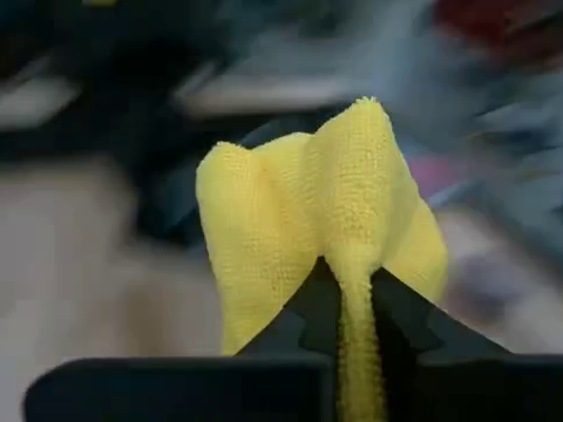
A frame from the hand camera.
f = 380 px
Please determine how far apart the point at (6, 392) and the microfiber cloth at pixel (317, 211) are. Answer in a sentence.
Going straight from the point at (6, 392) to the microfiber cloth at pixel (317, 211) covers 10.8 in.
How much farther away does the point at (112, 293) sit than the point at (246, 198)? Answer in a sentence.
The depth offset of the point at (112, 293) relative to the point at (246, 198) is 9.2 in.
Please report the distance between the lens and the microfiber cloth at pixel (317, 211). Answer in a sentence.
Seen from the camera, the microfiber cloth at pixel (317, 211) lies at a depth of 4.0 in.
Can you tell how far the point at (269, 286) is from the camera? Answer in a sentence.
Along the camera's viewing axis, the point at (269, 286) is 4.0 in out.
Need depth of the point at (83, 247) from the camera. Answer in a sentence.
The range from the camera to the point at (83, 247) is 14.9 in.
